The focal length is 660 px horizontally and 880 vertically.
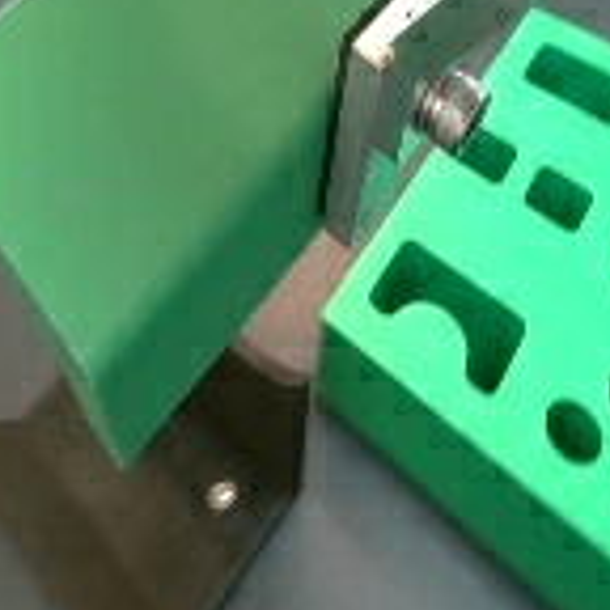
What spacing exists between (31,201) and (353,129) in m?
0.055

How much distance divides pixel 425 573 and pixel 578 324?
0.107 metres

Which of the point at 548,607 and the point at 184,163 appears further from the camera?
the point at 548,607

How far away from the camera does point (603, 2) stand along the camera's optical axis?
1.682ft

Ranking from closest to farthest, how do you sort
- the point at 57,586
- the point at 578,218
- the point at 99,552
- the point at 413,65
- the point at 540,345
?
the point at 413,65 → the point at 57,586 → the point at 99,552 → the point at 540,345 → the point at 578,218

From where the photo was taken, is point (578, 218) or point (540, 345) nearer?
point (540, 345)

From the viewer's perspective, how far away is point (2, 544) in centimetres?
29.8

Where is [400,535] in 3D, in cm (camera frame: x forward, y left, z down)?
(31.7, -4.2, 7.8)

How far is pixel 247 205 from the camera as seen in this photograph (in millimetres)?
110

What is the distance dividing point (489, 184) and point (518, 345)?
67mm

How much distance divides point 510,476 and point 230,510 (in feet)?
0.392

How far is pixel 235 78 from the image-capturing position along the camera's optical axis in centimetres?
11.5

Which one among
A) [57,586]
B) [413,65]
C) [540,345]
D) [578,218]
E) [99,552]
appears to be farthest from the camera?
[578,218]

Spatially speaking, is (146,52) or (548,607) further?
(548,607)

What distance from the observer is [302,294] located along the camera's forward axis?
37.4 cm

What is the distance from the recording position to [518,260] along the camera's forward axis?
32.8 centimetres

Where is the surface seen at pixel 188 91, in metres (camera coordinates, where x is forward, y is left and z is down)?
(0.113, 0.021, -0.028)

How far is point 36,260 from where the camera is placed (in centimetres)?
9.9

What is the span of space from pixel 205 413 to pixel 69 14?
226 millimetres

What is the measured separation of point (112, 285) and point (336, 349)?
21.8cm

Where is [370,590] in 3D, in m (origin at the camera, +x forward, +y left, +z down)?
(0.305, -0.027, 0.093)

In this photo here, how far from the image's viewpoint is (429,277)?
0.336m

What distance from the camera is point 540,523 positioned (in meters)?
0.283
